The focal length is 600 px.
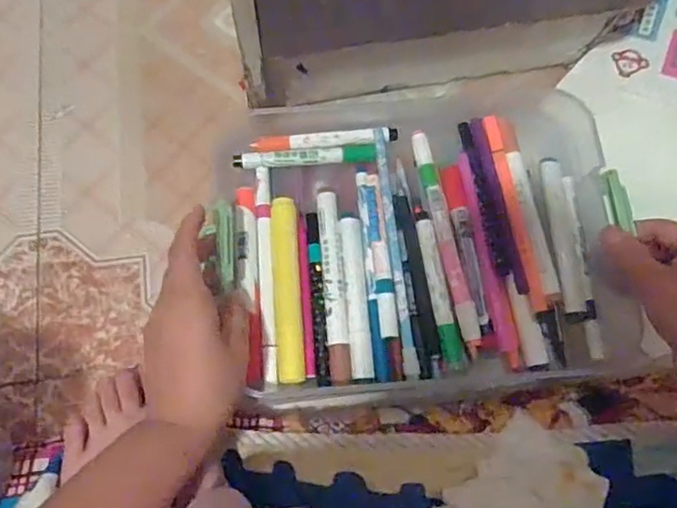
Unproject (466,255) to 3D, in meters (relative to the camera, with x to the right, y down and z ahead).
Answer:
(0.093, 0.001, 0.436)

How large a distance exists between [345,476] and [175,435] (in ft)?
0.403

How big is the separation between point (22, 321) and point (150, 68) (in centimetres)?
25.3

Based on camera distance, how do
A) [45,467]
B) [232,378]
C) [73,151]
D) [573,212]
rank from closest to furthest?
[232,378], [45,467], [573,212], [73,151]

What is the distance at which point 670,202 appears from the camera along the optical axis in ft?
1.761

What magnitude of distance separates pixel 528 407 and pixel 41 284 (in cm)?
38.9

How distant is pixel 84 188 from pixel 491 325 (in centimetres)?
35.6

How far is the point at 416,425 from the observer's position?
411 mm

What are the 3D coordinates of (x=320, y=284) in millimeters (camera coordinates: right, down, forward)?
(-13, 22, 439)

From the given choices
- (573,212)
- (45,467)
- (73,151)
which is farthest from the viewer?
(73,151)

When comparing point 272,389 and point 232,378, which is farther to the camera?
point 272,389

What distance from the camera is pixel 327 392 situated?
41.6cm

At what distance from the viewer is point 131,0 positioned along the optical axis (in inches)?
22.67

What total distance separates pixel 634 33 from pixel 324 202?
1.103ft

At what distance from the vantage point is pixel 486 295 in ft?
1.389

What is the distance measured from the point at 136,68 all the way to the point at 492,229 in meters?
0.359

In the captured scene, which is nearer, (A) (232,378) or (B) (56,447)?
(A) (232,378)

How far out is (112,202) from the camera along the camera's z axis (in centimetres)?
51.3

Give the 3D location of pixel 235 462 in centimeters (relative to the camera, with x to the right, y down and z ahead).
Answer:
(-7.1, 14.4, 41.4)

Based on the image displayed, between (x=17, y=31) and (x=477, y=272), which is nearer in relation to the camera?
(x=477, y=272)

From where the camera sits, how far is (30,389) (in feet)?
1.532

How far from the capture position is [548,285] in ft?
1.394

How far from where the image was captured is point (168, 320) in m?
0.354
